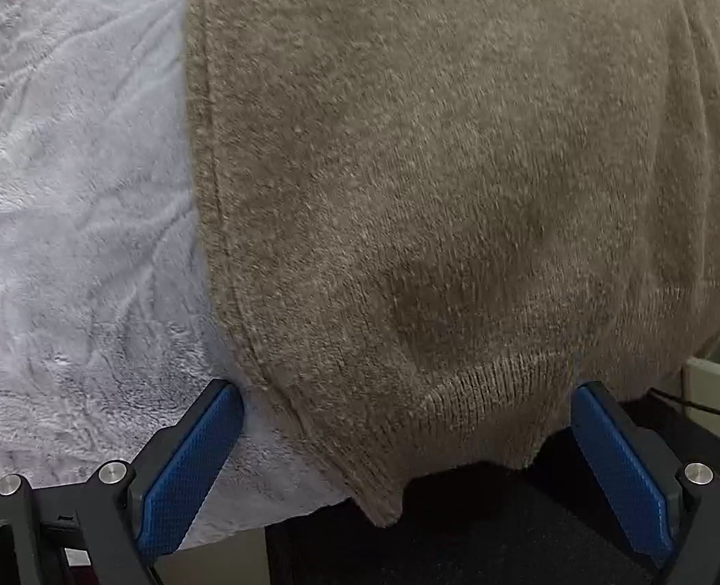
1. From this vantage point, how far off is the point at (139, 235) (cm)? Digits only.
10.5
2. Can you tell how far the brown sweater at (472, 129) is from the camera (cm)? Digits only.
10.3
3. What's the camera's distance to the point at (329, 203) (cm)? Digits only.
10.6
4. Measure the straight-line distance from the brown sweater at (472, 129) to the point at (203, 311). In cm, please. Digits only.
8.8
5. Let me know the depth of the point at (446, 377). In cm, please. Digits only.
12.2
